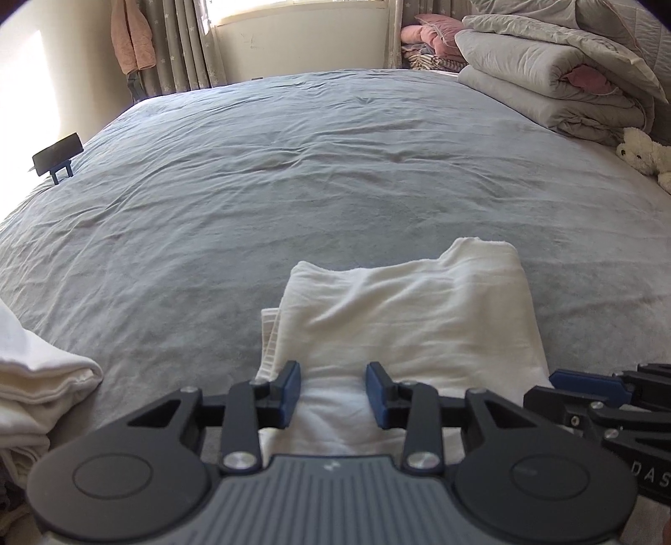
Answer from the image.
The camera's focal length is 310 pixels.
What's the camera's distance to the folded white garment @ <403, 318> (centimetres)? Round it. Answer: Approx. 19 cm
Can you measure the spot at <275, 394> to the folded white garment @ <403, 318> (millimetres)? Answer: Approx. 109 mm
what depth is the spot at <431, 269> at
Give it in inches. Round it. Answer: Approx. 9 in
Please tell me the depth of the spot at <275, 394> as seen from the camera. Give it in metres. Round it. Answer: Approx. 0.10 m
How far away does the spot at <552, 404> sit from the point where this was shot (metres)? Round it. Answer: Approx. 0.12 m
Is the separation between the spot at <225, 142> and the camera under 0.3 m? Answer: No
